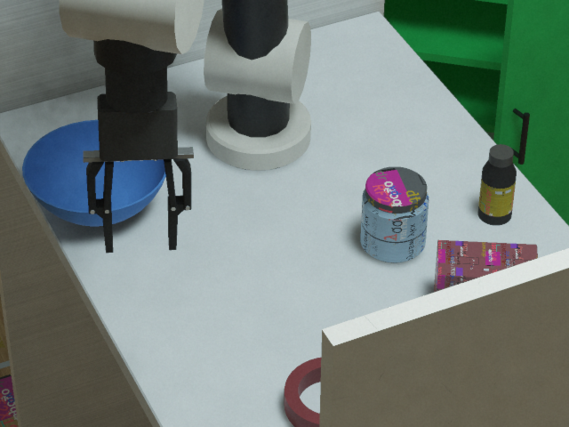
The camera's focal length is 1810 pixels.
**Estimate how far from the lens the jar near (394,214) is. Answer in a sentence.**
From the lens, the jar near (394,214) is about 2.19 m away.

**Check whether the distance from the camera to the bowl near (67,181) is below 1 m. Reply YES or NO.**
NO

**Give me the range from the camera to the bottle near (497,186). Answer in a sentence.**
Relative to the camera, the bottle near (497,186) sits at a depth of 2.26 m.

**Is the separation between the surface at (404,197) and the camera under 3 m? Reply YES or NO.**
YES

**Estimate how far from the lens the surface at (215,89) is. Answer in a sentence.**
From where the picture was taken, the surface at (215,89) is about 2.34 m away.

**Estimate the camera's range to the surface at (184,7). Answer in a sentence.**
From the lens, the surface at (184,7) is about 1.73 m away.

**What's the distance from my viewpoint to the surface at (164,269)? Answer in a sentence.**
The estimated depth of the surface at (164,269) from the camera is 2.23 m.

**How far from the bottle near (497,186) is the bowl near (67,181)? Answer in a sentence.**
The actual distance between the bowl near (67,181) and the bottle near (497,186) is close to 0.55 m.

